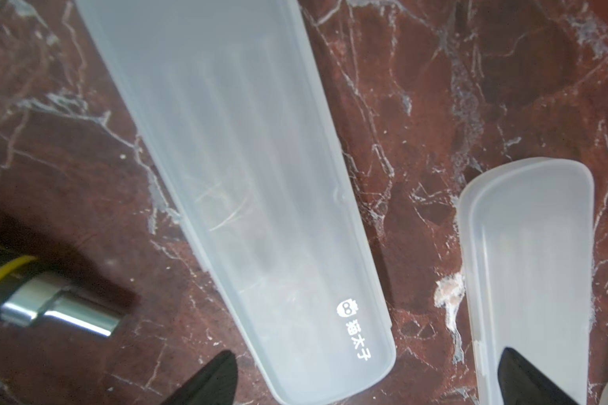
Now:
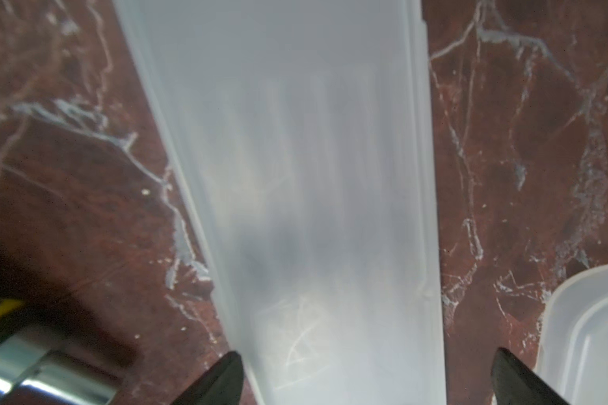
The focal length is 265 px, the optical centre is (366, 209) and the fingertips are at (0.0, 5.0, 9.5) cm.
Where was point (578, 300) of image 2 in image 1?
[470, 195]
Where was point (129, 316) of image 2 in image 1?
[123, 262]
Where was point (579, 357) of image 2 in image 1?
[481, 244]
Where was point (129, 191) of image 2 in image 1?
[110, 157]
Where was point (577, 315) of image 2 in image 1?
[469, 207]
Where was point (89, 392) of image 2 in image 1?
[98, 319]
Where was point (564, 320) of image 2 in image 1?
[465, 214]
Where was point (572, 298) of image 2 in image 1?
[468, 195]
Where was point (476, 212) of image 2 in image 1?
[380, 138]
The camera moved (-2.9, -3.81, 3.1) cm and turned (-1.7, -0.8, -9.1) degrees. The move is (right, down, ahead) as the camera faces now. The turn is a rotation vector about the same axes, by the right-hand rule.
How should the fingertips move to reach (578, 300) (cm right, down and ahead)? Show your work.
Same point in image 1: (470, 195)
Lens distortion: small
With the camera's turn undone = (470, 195) rotated by (1.7, 0.8, 9.1) degrees = (476, 204)
Disparity in x = 476 - 578 = -102 px
Pixels from centre = 476 - 366 = 110 px
Depth = (focal length × move right - pixels from centre × move ahead) / disparity = (265 × (-2.9) - 110 × 3.1) / (-102) = (-768.5 - 341) / (-102) = -1109.5 / (-102) = 10.9 cm
Right of the camera ≈ 8.8 cm
Down from the camera ≈ 3.5 cm
From the fingertips = (right, down, depth) - fingertips = (8.8, 3.5, 10.9) - (0.0, 5.0, 9.5) = (8.8, -1.5, 1.4) cm
If I closed now, would that point be between the fingertips? no
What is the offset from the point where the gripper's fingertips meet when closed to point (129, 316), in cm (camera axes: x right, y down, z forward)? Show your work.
Same point in image 1: (123, 262)
Lens distortion: small
With the camera's turn undone = (123, 262) rotated by (1.7, 0.8, 9.1) degrees = (126, 215)
Disparity in y = 215 - 316 = -101 px
Pixels from centre = 215 - 209 = 6 px
Depth = (focal length × move down - pixels from centre × move ahead) / disparity = (265 × (-3.81) - 6 × 3.1) / (-101) = (-1009.65 - 18.6) / (-101) = -1028.25 / (-101) = 10.2 cm
Right of the camera ≈ -9.2 cm
Down from the camera ≈ 3.8 cm
From the fingertips = (right, down, depth) - fingertips = (-9.2, 3.8, 10.2) - (0.0, 5.0, 9.5) = (-9.2, -1.2, 0.7) cm
If I closed now, would that point be between the fingertips? no
